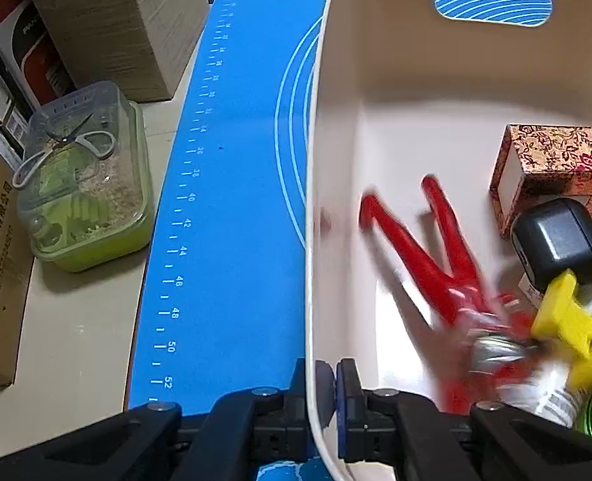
Is the blue mat at (231, 126) less than 60 cm out from the lens? Return a boolean.
True
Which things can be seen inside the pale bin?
The bin holds a red-handled tool, a small patterned box, a rounded black object and a yellow object, among other things.
what depth is the patterned box at (557, 164) at
20.3 cm
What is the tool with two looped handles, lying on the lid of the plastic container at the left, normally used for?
Scissors are normally used for cutting things such as paper or thread.
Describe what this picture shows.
A black gripper is at the rim of a pale bin of assorted objects, which stands on a blue mat with white markings, with a plastic container and boxes off to the left.
How far does the camera sit from the green-bottomed container at (83, 177)?
72.4 cm
Let me know how far beyond the black case at (560, 244) the beige bin at (454, 93) sits along the viewing direction.
11.6 cm
